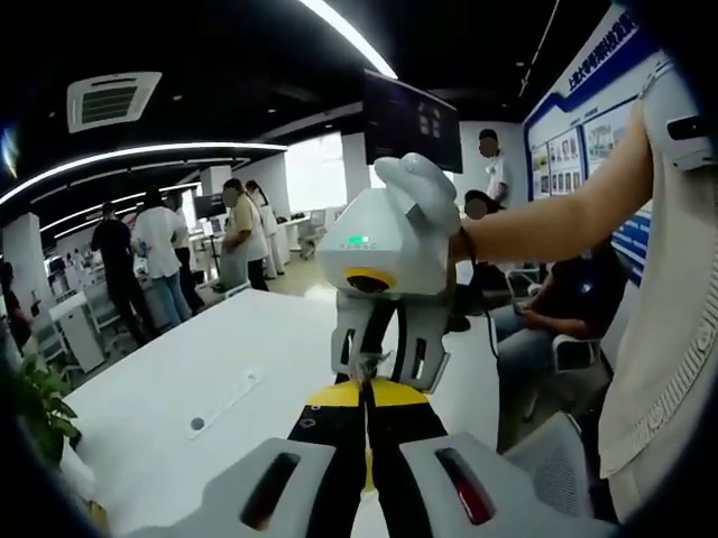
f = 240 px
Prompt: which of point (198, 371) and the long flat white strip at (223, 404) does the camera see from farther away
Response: point (198, 371)

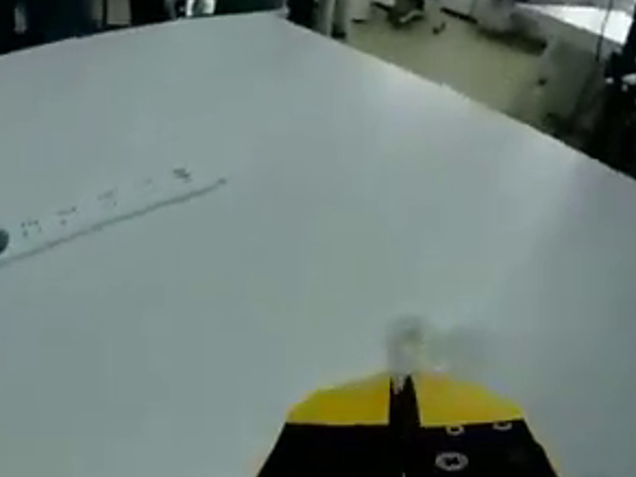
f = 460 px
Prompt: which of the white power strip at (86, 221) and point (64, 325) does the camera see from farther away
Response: white power strip at (86, 221)

